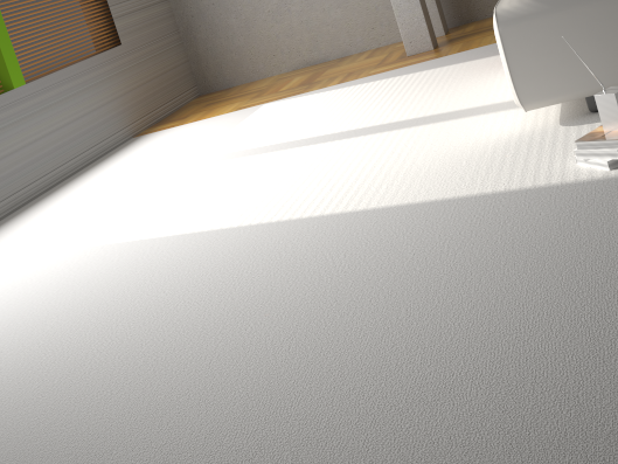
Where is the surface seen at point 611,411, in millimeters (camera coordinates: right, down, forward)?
(567, 332, 2012)

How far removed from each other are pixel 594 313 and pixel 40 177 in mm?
4616

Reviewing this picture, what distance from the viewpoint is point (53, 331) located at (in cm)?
360

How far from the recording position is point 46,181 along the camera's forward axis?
21.1 ft

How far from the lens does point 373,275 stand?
3.14 m

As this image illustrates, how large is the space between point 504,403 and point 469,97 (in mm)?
3239

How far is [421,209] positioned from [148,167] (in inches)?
113

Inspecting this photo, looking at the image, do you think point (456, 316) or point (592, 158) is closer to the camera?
point (456, 316)

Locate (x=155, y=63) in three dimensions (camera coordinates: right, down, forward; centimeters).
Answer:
(-122, -133, 814)

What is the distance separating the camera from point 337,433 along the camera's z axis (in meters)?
2.28

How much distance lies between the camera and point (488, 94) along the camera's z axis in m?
5.15

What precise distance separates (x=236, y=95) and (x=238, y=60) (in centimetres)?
62

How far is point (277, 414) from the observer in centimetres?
245

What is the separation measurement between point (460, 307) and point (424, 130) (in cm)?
221

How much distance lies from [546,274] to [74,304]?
1843 mm

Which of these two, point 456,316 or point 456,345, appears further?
point 456,316

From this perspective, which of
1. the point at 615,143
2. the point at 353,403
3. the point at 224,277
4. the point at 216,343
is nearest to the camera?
the point at 353,403

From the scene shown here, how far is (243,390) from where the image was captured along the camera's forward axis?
2633 mm

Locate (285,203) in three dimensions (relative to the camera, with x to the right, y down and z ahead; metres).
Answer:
(-0.10, -0.12, 4.29)

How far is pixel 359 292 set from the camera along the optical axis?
3.03 metres

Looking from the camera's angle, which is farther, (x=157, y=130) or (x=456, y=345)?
(x=157, y=130)

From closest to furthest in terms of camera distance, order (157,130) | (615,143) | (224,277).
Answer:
1. (615,143)
2. (224,277)
3. (157,130)

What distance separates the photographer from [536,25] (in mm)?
3994
